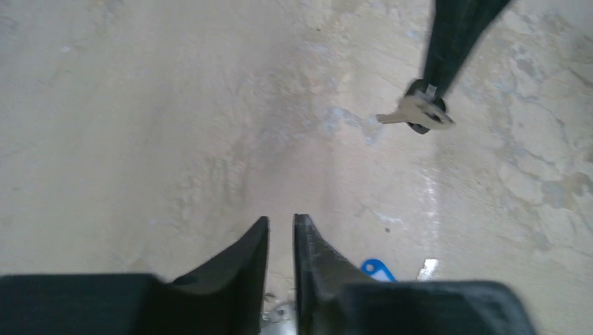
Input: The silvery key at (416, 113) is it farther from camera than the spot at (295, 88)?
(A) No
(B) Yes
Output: (A) No
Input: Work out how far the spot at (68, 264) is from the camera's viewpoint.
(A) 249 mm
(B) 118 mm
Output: (A) 249 mm
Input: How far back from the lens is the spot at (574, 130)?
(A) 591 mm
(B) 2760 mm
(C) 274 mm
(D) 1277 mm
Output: (C) 274 mm
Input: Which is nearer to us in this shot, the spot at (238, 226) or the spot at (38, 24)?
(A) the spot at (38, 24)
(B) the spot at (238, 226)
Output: (B) the spot at (238, 226)
